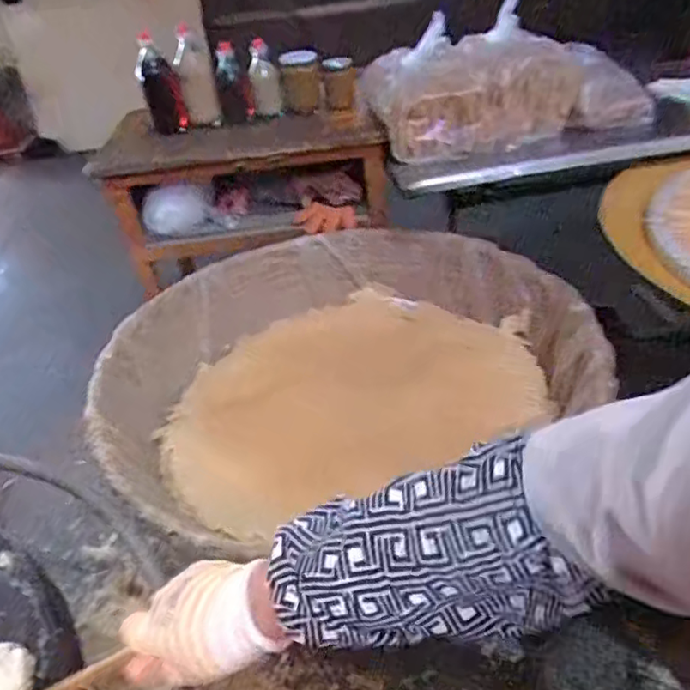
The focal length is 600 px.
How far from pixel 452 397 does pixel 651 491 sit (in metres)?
0.782

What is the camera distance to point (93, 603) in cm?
111.2

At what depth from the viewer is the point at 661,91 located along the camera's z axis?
104.2 cm

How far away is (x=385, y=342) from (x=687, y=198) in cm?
56.2

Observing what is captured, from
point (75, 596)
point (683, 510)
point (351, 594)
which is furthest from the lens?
point (75, 596)

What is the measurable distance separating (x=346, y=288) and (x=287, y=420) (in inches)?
13.40

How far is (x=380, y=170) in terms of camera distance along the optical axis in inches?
47.13

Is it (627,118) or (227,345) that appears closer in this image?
(627,118)

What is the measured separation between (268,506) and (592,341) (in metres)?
0.523

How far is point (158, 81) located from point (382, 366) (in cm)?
83.1

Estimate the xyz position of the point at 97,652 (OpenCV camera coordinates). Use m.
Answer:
(-0.425, 0.528, 1.021)

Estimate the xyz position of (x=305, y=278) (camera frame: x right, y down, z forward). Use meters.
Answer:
(-0.085, -0.141, 1.261)

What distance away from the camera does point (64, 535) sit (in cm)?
127.6

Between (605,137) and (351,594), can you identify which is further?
(605,137)

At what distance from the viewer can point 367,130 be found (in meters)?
1.163

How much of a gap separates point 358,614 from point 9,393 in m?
1.796

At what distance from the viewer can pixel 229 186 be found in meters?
1.321

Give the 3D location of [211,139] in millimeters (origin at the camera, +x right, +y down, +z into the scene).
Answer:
(-321, -495, 1433)

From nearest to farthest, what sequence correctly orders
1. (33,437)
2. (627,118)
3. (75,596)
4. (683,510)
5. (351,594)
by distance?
(683,510), (351,594), (627,118), (75,596), (33,437)

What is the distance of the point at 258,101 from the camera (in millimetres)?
1361

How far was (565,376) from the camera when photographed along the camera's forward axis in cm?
90.8

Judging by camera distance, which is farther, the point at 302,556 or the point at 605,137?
the point at 605,137

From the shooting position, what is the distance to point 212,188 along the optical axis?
131.5 cm
